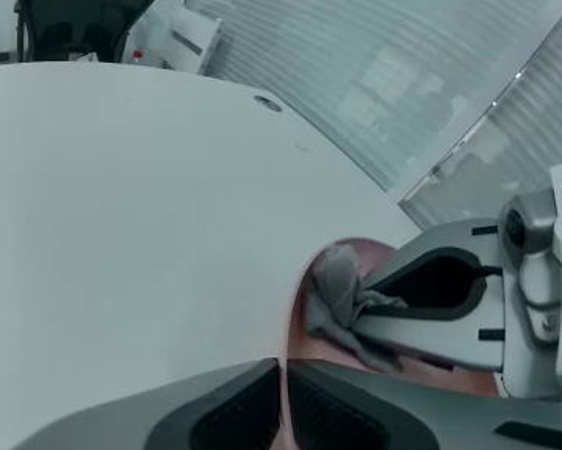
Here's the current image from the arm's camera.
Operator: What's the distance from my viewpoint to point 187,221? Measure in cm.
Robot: 16.7 cm.
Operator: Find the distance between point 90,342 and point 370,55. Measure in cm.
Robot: 59.9 cm.
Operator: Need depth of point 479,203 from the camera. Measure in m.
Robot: 0.360 m.
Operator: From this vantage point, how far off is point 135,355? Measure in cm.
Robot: 9.3 cm.
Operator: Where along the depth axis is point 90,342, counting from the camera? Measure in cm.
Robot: 8.6 cm.
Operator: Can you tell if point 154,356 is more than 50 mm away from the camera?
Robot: Yes.
